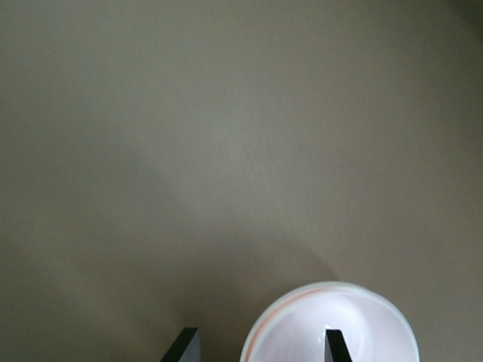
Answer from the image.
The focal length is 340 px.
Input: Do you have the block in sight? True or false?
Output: false
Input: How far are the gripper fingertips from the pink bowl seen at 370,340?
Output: about 4.7 inches
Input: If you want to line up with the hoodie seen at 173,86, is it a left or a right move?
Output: not in frame
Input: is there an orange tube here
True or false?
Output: false
